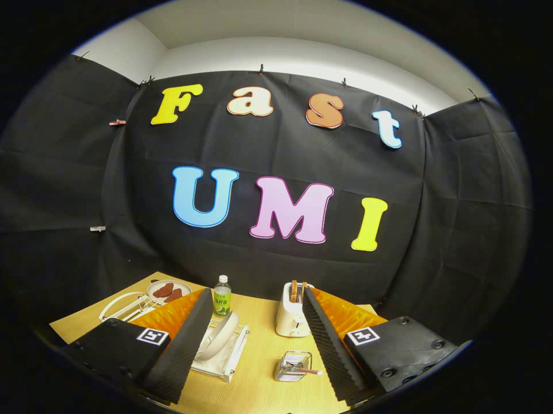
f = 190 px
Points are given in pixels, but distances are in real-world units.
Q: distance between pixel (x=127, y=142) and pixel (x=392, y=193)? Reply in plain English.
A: The distance from pixel (x=127, y=142) to pixel (x=392, y=193) is 151.8 cm.
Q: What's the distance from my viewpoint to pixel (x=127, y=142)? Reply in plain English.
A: From where the picture was taken, pixel (x=127, y=142) is about 78.8 cm away.
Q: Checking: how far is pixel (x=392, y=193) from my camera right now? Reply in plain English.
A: Measured from the camera, pixel (x=392, y=193) is 85.7 cm away.
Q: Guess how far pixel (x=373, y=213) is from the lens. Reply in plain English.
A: In this image, the depth of pixel (x=373, y=213) is roughly 85.5 cm.
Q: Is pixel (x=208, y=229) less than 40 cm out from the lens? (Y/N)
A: N
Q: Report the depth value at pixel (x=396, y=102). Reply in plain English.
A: From the lens, pixel (x=396, y=102) is about 84.3 cm away.
